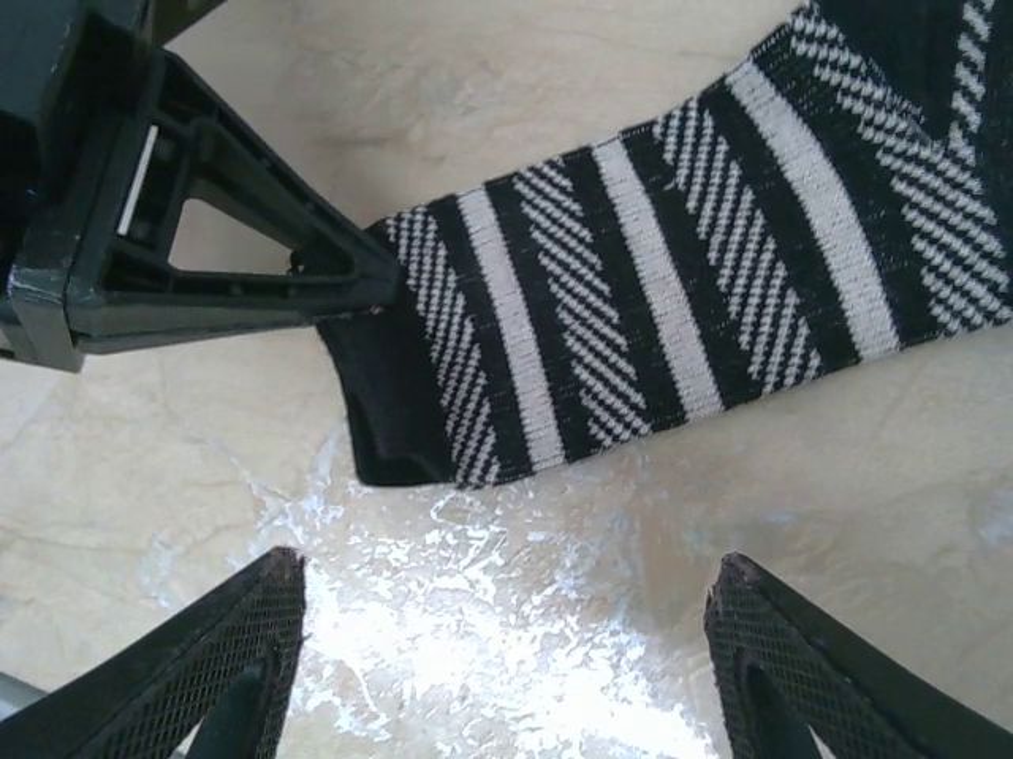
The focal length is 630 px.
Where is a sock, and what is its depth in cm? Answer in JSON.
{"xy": [803, 225], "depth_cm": 15.5}
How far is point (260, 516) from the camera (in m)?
0.204
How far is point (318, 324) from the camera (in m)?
0.192
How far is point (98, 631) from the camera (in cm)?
21.7
